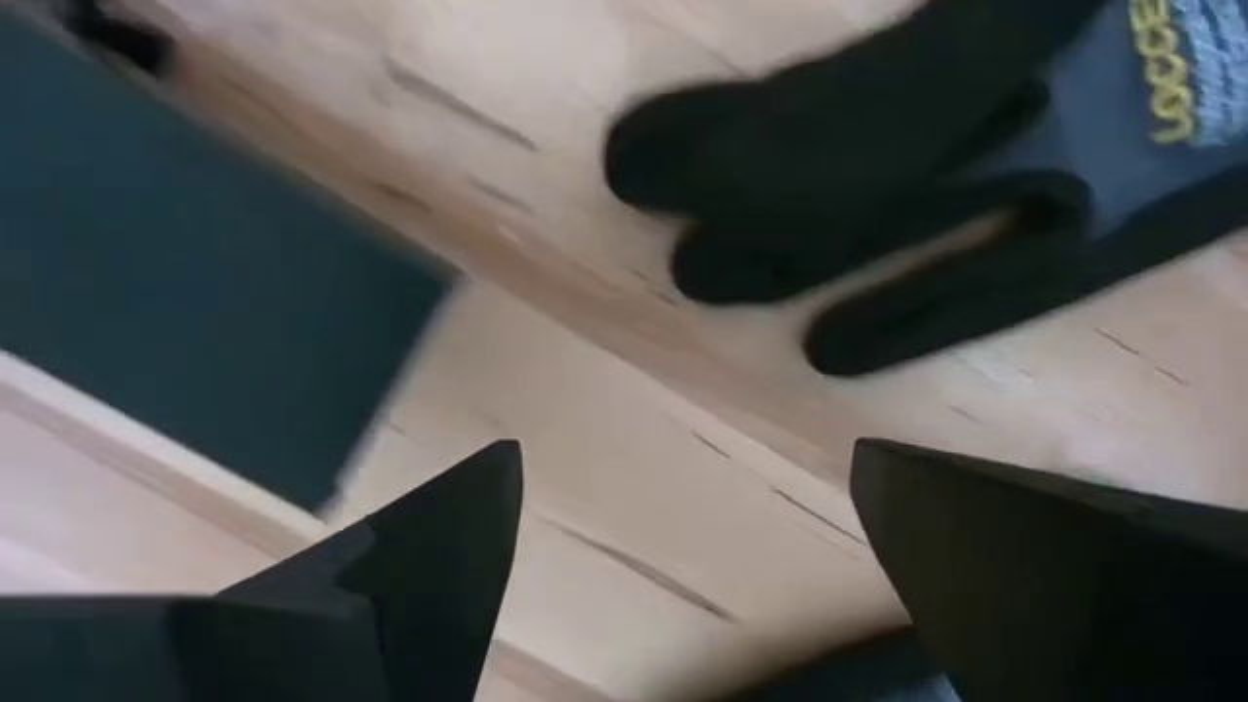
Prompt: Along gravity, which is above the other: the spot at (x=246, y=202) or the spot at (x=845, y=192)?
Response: The spot at (x=246, y=202) is higher.

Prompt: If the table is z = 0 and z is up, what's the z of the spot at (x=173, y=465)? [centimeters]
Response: It's 0.0cm up.

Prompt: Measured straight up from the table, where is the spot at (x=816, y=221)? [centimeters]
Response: It's 2.7cm up.

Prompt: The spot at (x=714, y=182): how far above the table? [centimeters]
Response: Its height is 2.6cm.

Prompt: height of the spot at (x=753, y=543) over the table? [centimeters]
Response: Its height is 0.0cm.

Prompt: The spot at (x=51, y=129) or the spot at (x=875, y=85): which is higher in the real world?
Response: The spot at (x=51, y=129) is higher.

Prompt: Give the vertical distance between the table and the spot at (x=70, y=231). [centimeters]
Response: Its height is 4.9cm.

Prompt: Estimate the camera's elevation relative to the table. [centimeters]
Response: The camera is at 14.6cm.

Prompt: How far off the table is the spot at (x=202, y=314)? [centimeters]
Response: Its height is 4.9cm.

